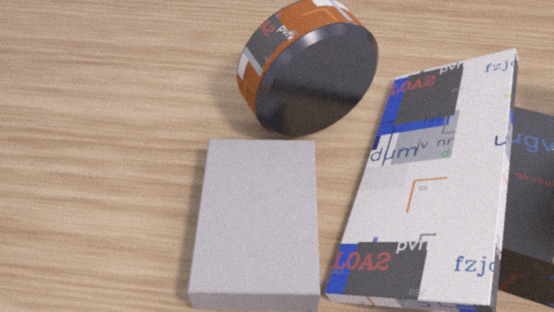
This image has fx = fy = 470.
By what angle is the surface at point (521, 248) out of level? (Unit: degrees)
1°
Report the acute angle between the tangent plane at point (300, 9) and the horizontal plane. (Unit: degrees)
5°
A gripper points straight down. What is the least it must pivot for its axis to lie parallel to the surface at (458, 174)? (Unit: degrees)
56°
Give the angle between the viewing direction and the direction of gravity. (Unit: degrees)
38°
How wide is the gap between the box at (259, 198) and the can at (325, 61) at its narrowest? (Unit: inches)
0.3 inches
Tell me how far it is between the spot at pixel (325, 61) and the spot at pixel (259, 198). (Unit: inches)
3.4 inches
